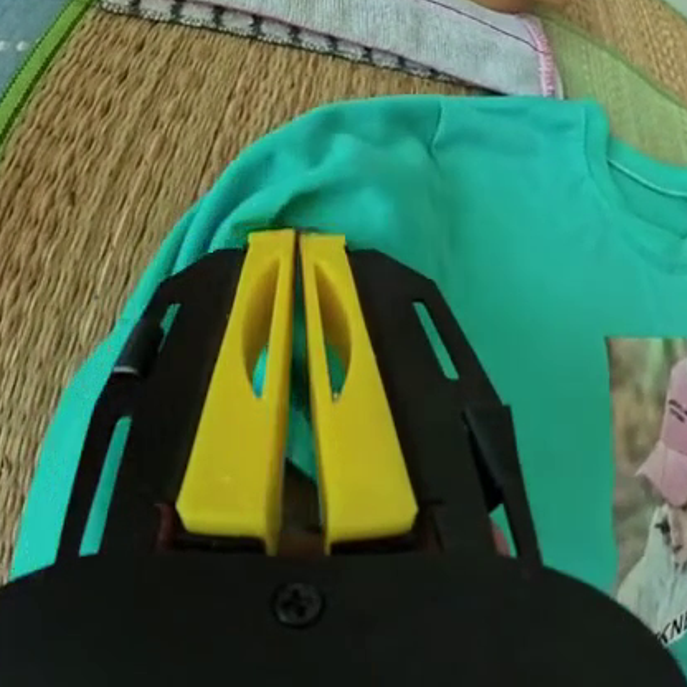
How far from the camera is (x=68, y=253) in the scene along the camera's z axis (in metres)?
0.22

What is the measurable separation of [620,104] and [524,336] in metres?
0.38

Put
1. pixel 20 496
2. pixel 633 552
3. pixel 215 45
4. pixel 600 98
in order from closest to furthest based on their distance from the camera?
pixel 20 496
pixel 215 45
pixel 633 552
pixel 600 98

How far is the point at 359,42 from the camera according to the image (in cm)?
30.8

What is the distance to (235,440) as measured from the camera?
75 mm

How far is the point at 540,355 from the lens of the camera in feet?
1.09

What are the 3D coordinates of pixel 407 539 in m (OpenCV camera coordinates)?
(0.010, 0.031, 0.070)

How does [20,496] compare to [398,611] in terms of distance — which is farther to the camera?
[20,496]

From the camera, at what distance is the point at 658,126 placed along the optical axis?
505 mm

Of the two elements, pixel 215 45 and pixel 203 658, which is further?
pixel 215 45

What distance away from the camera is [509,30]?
0.36 metres

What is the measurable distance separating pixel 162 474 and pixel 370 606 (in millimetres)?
37

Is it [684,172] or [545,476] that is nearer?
[545,476]

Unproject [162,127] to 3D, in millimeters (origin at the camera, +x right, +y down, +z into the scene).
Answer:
(-113, -132, 254)

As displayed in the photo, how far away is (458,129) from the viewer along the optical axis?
0.32 metres

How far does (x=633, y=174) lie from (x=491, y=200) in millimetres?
239

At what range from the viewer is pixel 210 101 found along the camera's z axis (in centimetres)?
27.0

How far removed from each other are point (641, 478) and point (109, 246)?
44.8 cm

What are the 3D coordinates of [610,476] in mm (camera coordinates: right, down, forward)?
(216, 115, 344)

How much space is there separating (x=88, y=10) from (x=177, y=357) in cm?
31.4

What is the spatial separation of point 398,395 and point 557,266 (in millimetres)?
325

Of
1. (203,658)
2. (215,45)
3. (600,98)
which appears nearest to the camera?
(203,658)

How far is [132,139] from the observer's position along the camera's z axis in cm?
24.5
